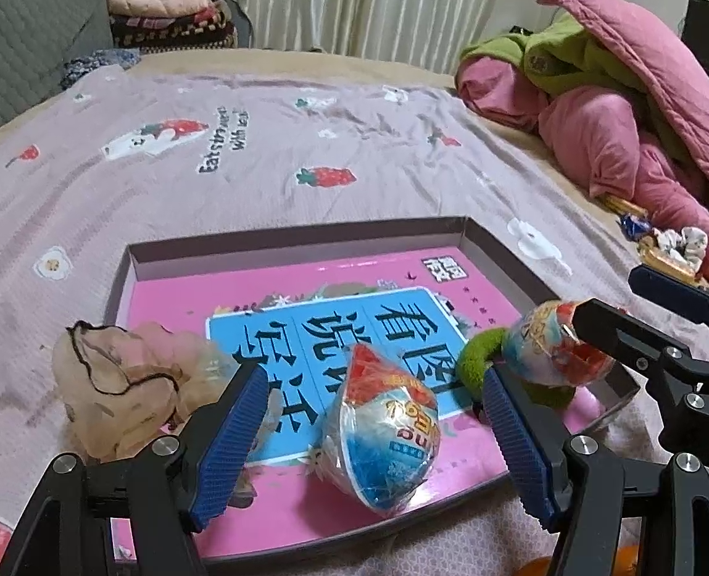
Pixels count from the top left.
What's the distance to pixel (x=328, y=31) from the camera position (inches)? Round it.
87

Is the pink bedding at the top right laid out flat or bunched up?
It is bunched up in a heap.

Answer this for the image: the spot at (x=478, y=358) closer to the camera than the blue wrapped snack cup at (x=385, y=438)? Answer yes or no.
no

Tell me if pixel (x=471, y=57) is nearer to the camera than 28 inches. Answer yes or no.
no

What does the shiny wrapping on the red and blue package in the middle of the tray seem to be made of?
Clear plastic

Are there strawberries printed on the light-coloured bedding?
Yes, there are.

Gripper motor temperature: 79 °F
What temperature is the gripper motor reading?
The gripper motor reads 79 °F.

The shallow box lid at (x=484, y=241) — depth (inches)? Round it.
13

